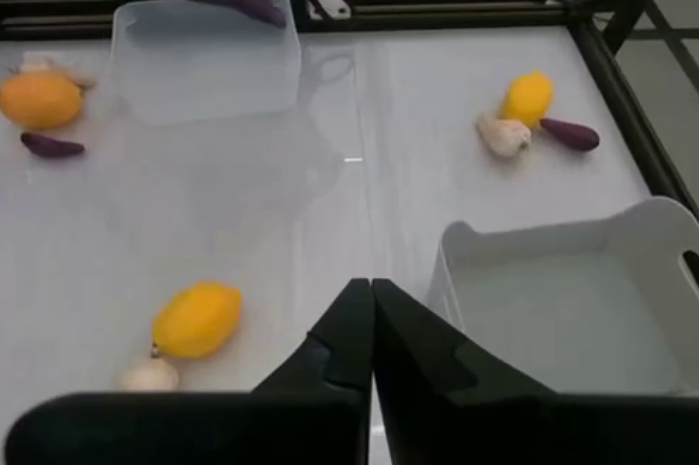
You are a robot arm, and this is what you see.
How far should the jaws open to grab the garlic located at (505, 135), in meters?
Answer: 0.034 meters.
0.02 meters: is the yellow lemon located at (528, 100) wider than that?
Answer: Yep.
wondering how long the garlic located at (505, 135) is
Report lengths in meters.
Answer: 0.049 meters.
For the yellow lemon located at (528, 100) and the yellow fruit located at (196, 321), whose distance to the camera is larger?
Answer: The yellow lemon.
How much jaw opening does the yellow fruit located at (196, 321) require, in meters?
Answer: 0.063 meters.
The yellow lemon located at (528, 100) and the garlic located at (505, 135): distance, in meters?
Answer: 0.052 meters.
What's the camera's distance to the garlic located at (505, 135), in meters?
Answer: 0.439 meters.
